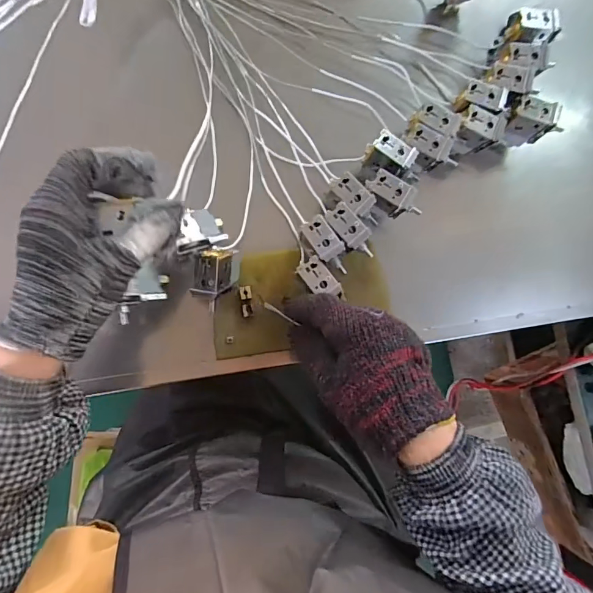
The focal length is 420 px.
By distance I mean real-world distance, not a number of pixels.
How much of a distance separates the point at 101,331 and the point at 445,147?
40.5cm

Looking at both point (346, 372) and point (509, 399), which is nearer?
point (346, 372)

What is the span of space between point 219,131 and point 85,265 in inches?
8.72

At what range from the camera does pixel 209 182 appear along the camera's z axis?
410mm

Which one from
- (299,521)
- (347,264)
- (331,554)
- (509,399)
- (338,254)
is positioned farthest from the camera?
(509,399)

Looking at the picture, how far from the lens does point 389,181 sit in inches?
14.64

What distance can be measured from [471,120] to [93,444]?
0.585 meters

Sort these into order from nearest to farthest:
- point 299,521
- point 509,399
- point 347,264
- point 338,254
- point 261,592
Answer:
point 261,592 < point 299,521 < point 338,254 < point 347,264 < point 509,399

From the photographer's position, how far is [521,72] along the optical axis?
390 millimetres

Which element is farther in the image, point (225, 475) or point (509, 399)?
point (509, 399)

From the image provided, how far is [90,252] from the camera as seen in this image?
0.827 ft

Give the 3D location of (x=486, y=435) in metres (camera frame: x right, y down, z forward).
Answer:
(0.507, 0.370, 1.117)

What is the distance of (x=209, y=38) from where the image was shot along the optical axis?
1.343 ft

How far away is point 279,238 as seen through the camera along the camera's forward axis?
0.419 m

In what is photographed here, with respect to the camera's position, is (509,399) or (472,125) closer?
(472,125)

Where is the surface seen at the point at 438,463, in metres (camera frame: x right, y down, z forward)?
(0.095, 0.111, 0.281)

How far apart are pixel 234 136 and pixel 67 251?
224mm

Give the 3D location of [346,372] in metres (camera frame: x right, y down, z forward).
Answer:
(0.035, 0.054, 0.299)

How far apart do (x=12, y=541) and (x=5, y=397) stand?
0.349 feet

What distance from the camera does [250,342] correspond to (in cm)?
40.7

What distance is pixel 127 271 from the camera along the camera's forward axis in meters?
0.262

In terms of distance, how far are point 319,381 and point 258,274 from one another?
0.466 feet

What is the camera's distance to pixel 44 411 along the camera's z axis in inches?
10.53
